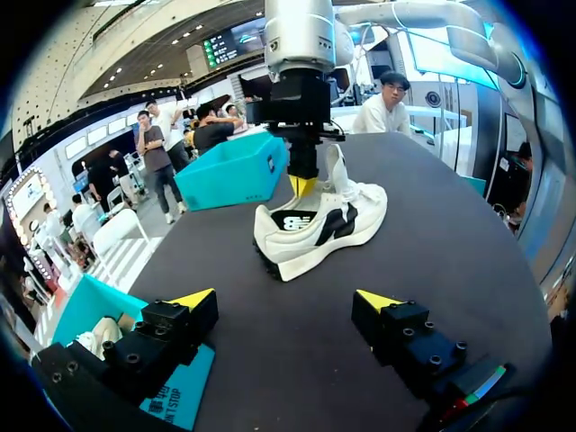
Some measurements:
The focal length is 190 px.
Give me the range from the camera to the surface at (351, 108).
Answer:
The surface at (351, 108) sits about 192.6 centimeters away.
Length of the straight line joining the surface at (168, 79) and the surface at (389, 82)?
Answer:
The distance is about 859.8 centimeters.
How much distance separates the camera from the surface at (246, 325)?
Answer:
I'd say 25.4 centimeters.
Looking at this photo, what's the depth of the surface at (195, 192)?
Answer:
That's 55.4 centimeters.
